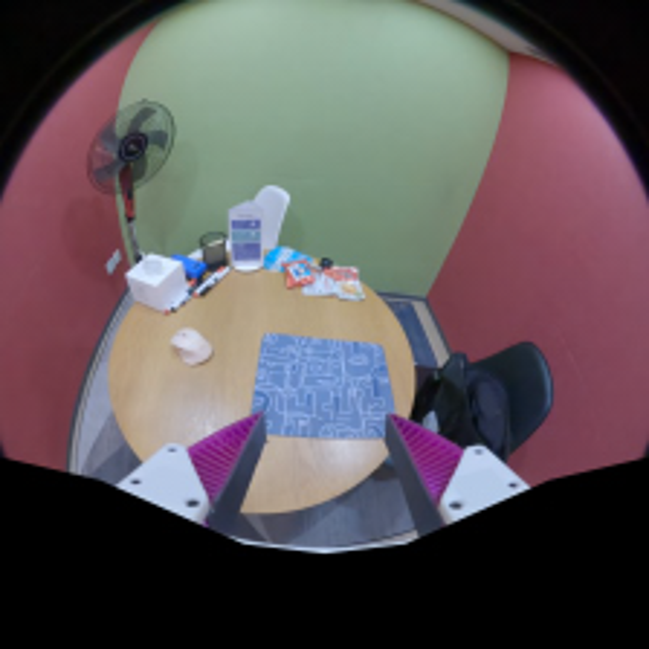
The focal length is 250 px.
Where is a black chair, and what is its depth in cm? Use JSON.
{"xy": [528, 389], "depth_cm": 61.3}
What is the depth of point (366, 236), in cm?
159.7
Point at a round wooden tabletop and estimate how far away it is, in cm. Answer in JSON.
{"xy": [175, 407], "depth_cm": 42.5}
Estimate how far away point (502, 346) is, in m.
1.203
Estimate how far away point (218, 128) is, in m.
0.950
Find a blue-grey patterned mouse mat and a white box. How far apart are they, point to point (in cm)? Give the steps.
Blue-grey patterned mouse mat: pixel (320, 380), depth ≈ 53.9 cm
White box: pixel (152, 279), depth ≈ 52.8 cm
Difference across the image ≈ 49.0 cm
Depth difference = 53.9 − 52.8 = 1.1 cm
Total distance = √(difference across the image² + depth difference²) = √(49.0² + 1.1²) = 49.0 cm
